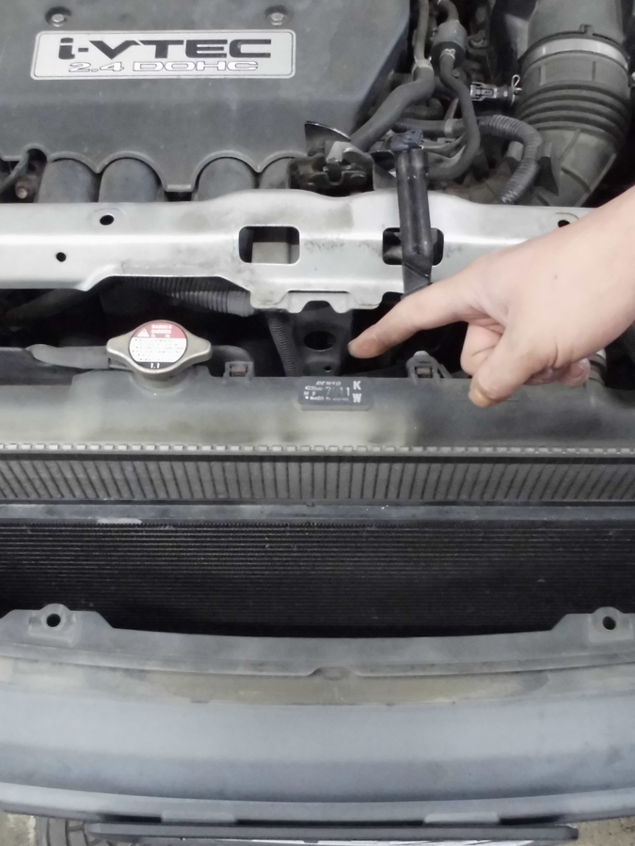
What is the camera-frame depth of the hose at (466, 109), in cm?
73.0
